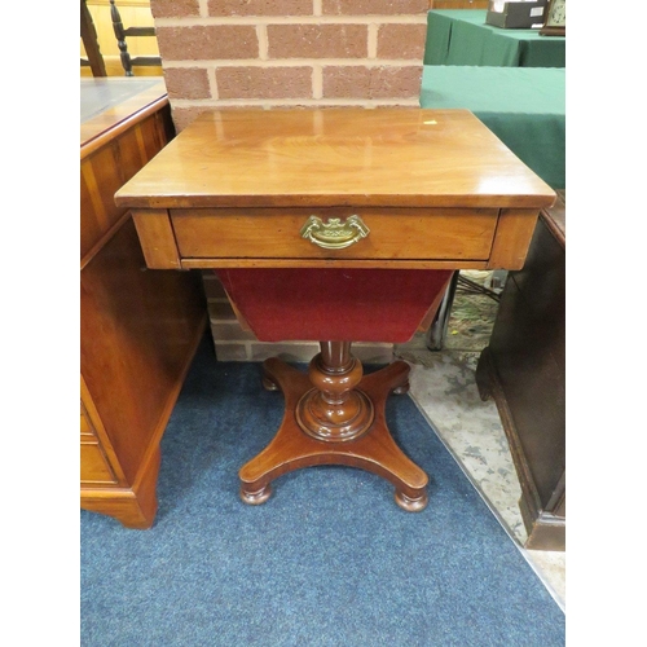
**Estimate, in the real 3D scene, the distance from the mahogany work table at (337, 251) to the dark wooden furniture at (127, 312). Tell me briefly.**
The distance is about 20.0 in.

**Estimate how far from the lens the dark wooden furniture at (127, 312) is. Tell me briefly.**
About 43.4 in from the camera.

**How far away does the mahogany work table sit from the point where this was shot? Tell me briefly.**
Somewhere near 32.1 in.

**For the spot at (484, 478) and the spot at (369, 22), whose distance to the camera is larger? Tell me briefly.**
The spot at (484, 478) is the more distant one.

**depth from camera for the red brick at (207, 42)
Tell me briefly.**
The camera is 42.1 in from the red brick at (207, 42).

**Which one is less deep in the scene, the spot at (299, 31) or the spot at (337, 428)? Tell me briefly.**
Should be the spot at (299, 31).

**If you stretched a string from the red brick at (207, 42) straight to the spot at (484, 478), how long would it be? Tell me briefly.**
roughly 43.0 in

